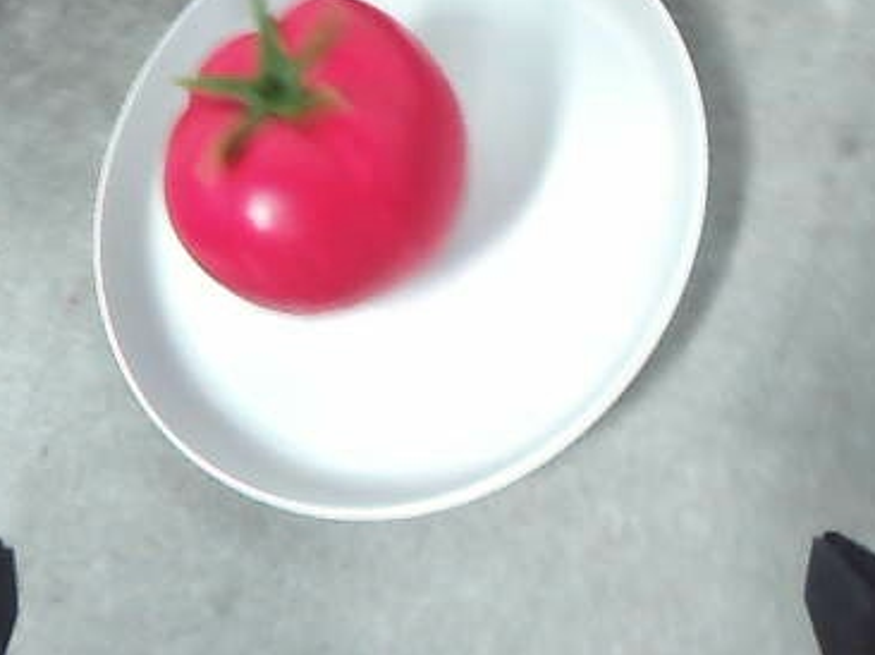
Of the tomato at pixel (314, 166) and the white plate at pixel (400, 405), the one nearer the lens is the tomato.
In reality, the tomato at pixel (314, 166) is 7.4 cm wide.
